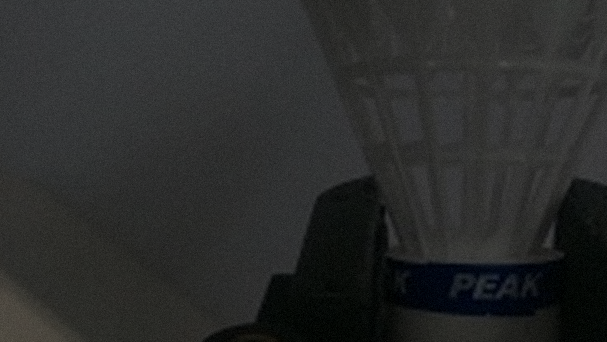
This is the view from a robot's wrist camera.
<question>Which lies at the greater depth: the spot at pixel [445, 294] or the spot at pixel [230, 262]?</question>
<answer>spot at pixel [230, 262]</answer>
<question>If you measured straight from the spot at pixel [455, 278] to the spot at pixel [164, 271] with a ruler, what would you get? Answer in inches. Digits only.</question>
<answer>10</answer>
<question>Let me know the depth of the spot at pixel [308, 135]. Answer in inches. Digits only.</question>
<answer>12</answer>
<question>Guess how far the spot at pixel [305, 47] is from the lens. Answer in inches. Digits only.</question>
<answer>13</answer>
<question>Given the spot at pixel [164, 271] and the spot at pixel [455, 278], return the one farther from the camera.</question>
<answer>spot at pixel [164, 271]</answer>
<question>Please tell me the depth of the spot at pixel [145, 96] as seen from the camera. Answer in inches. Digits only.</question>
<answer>13</answer>
